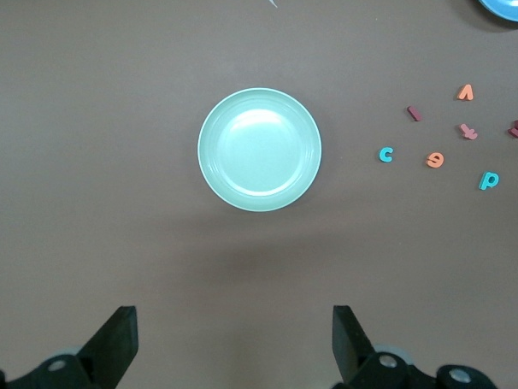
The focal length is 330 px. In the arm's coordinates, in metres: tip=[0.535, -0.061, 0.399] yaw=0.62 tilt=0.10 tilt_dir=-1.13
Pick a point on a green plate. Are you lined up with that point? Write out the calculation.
Green plate: at (260, 147)
Spot straight below the gripper: (254, 180)
Gap right in the image ~ 0.010 m
Gap up in the image ~ 0.055 m
Image right, in the arm's axes = (cos(yaw), sin(yaw)) = (cos(0.62), sin(0.62)) = (0.814, 0.581)
Image up, in the arm's axes = (-sin(yaw), cos(yaw)) = (-0.581, 0.814)
Move = gap right * image right + gap up * image up = 0.010 * (0.814, 0.581) + 0.055 * (-0.581, 0.814) = (-0.024, 0.051) m
Target = tip + move = (0.535, -0.061) + (-0.024, 0.051) = (0.511, -0.010) m
Length of the move = sqrt((-0.024)**2 + 0.051**2) = 0.056 m
Lined up (within 0.02 m)? 0.056 >= 0.02, so no
